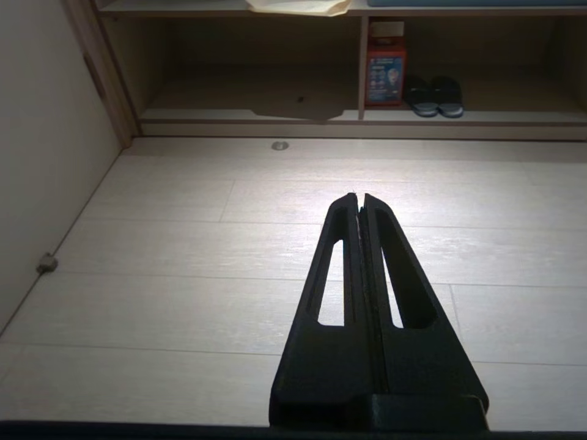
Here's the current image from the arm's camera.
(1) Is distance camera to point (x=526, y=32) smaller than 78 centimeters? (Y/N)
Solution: N
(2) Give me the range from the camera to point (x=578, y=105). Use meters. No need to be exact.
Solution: Approximately 1.33 meters
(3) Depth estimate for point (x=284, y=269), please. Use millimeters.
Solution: Approximately 981 millimeters
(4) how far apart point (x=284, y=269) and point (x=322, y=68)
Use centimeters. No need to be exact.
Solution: Approximately 104 centimeters
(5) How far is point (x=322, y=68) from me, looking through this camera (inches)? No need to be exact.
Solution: Approximately 66 inches
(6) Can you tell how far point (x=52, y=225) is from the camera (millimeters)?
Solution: Approximately 1077 millimeters
